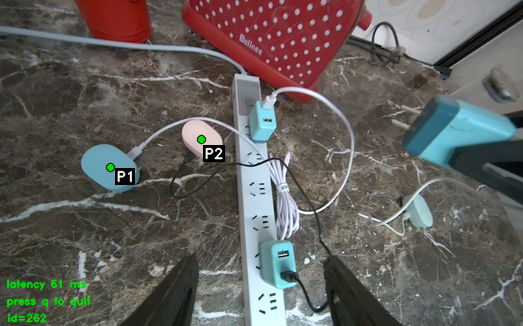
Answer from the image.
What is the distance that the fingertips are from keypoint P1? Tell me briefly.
8.4 in.
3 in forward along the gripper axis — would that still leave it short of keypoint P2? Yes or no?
Yes
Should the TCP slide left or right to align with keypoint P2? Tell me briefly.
left
